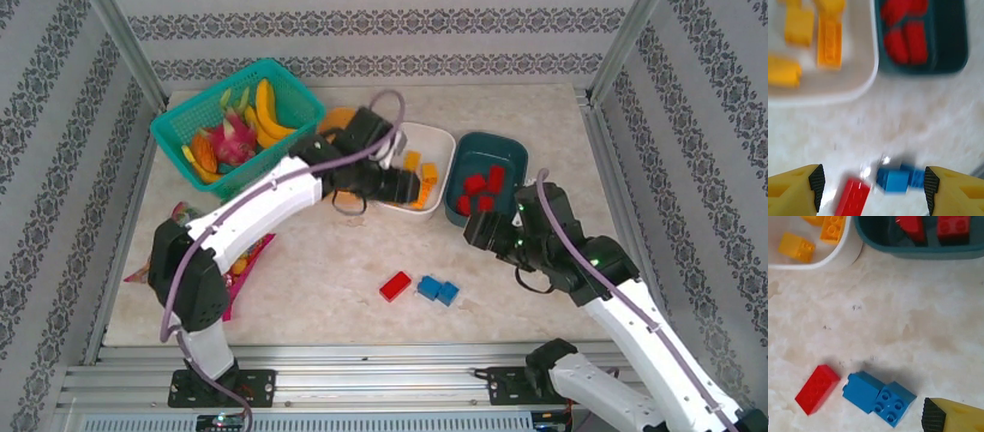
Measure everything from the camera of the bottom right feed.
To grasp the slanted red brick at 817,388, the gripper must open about 3.5 centimetres.
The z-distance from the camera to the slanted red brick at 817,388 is 31.8 centimetres.
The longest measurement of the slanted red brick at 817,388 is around 6.8 centimetres.
